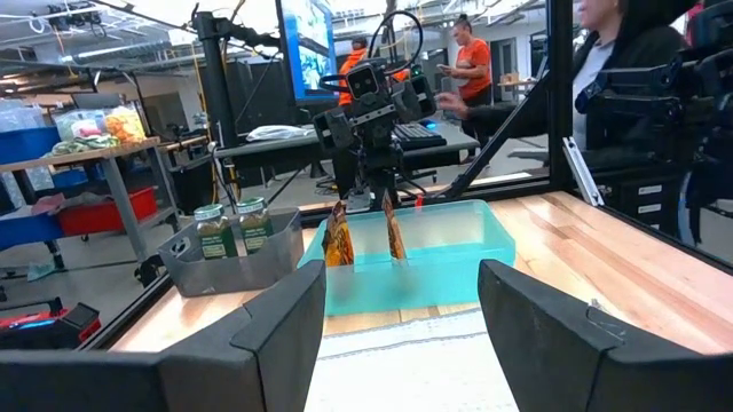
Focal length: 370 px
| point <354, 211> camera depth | 0.761 metres |
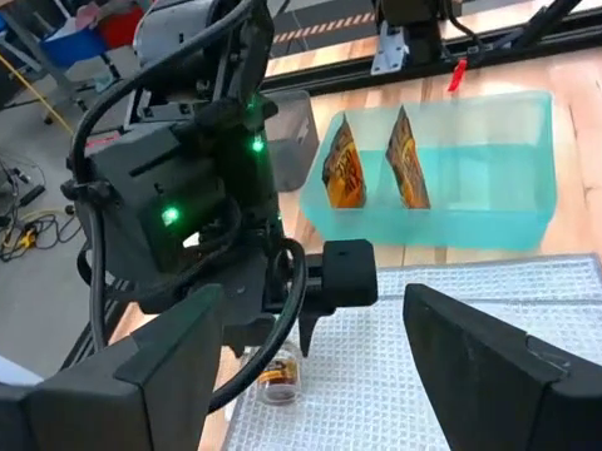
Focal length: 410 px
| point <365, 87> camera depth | 0.705 metres |
